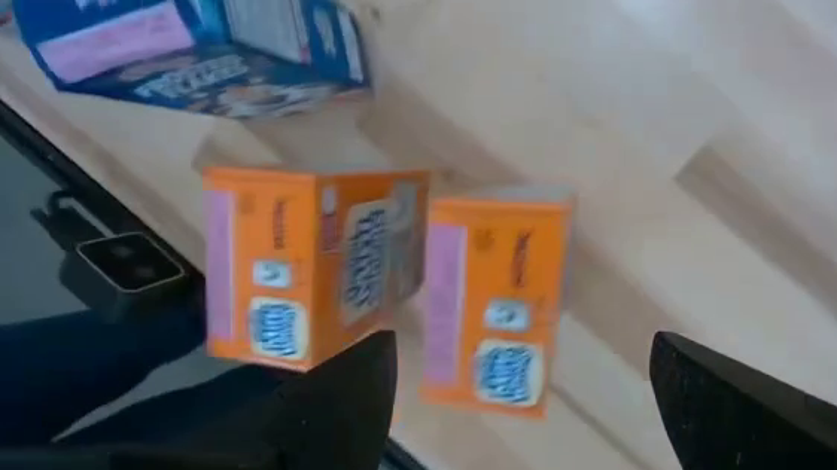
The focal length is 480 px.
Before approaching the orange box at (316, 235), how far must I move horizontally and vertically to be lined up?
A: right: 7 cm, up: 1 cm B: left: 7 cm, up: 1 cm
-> B: left: 7 cm, up: 1 cm
